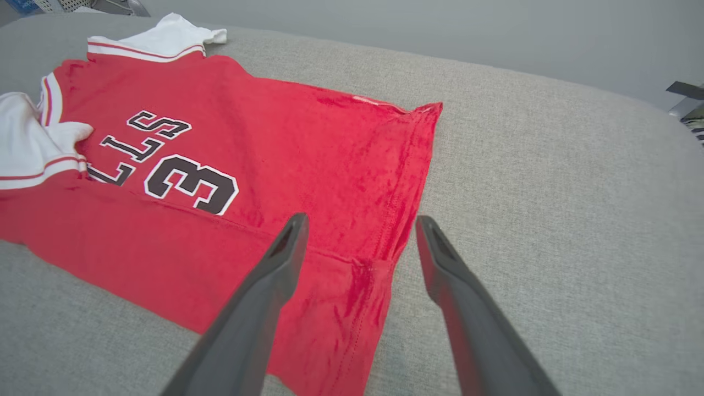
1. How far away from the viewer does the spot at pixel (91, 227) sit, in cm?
Around 22cm.
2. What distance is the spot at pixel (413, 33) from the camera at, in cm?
Its depth is about 48cm.
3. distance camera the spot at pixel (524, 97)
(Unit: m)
About 0.29m from the camera.
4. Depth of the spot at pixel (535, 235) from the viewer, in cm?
About 21cm from the camera.
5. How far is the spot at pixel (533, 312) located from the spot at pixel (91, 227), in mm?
Approximately 348mm.
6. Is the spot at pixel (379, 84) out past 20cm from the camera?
Yep
